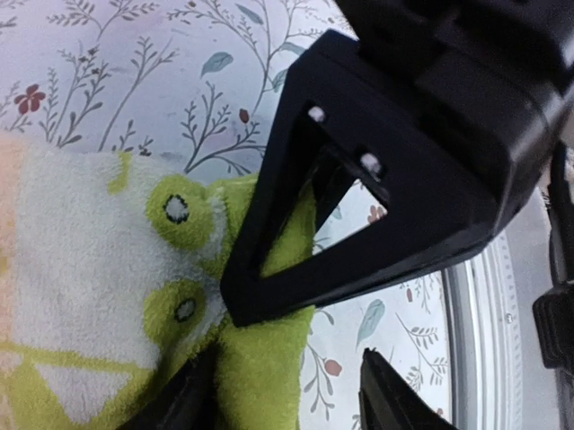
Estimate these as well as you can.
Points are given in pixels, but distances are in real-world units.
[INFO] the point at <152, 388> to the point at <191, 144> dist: 9 cm
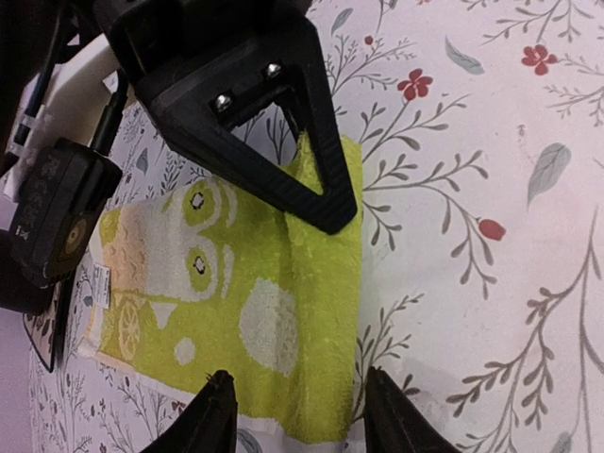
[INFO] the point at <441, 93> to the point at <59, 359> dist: 43 cm
